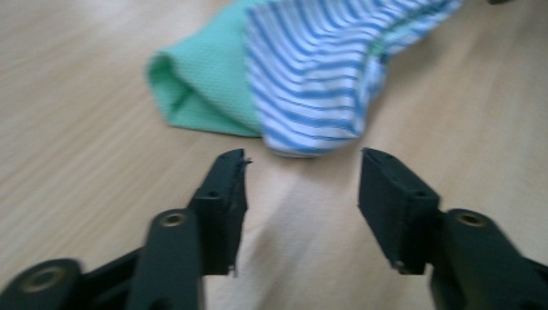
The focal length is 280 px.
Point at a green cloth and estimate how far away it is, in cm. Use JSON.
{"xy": [197, 69], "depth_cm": 16.0}
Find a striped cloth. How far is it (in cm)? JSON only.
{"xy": [325, 43], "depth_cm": 19.3}
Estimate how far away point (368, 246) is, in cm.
13.1
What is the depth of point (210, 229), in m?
0.073
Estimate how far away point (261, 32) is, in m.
0.181
